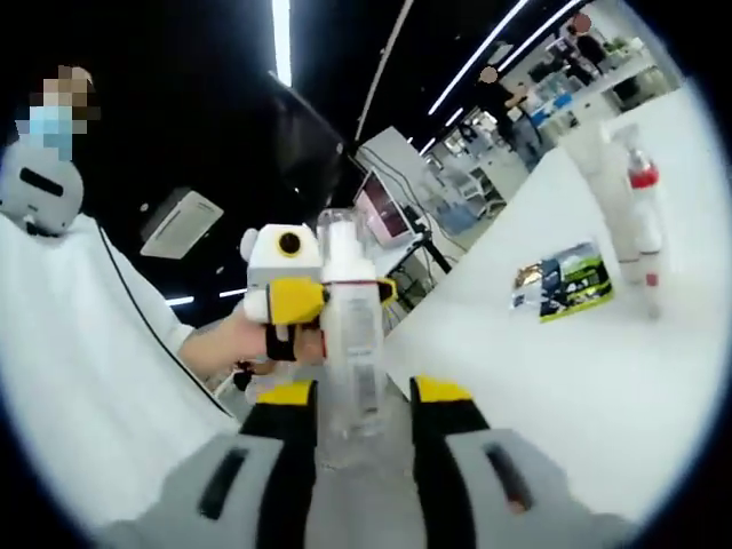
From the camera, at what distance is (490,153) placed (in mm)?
2460

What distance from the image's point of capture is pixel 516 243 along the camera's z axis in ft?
1.550

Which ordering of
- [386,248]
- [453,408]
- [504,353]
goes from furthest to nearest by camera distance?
[386,248] > [504,353] > [453,408]

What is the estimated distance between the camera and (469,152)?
9.131 feet

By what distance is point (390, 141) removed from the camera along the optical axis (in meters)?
4.515

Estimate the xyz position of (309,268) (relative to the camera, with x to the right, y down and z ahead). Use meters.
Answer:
(-0.053, -0.005, 0.229)

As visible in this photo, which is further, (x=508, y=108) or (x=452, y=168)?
(x=452, y=168)

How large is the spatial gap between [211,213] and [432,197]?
3.558 metres

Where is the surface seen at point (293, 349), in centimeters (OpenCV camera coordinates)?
(-7.0, 7.6, 22.4)

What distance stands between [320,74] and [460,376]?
3.211m

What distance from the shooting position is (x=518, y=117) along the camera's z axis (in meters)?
1.498

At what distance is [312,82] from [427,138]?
343.0 cm

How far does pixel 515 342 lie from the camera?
265mm

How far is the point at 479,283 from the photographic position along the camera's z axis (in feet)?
1.564

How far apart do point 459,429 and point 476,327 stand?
34.0 cm

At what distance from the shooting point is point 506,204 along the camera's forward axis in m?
2.828

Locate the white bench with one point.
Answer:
(595, 378)

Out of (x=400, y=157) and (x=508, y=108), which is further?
(x=400, y=157)
